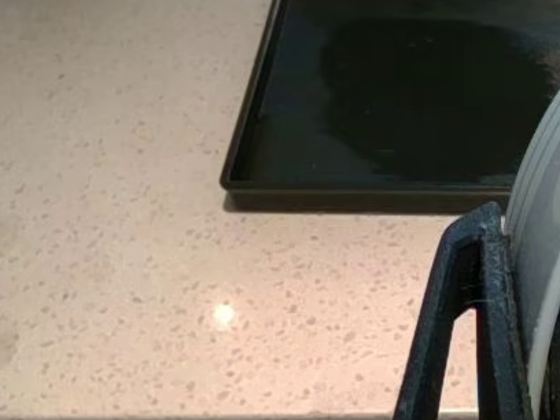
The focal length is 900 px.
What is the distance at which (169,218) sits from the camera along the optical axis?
0.434 metres

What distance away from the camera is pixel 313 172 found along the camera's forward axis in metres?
0.434

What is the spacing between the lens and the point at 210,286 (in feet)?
1.316

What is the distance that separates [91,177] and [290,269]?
120mm

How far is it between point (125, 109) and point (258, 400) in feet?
0.667

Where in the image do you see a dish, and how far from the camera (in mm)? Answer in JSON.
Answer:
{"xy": [411, 78], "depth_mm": 477}

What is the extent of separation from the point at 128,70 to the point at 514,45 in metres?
0.213

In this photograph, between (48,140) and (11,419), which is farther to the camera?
(48,140)

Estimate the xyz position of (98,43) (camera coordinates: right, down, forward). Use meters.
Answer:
(-0.100, -0.094, 0.543)

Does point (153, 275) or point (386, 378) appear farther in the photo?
point (153, 275)

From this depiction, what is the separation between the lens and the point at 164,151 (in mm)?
469

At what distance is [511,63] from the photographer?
1.565ft

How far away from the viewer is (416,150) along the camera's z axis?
1.438ft

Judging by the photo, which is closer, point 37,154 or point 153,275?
point 153,275

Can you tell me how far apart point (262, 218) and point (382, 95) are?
0.100 m

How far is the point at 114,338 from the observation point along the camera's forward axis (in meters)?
0.388

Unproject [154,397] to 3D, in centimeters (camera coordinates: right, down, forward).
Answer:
(-4.8, 7.5, 36.3)

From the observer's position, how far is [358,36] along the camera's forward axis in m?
0.510
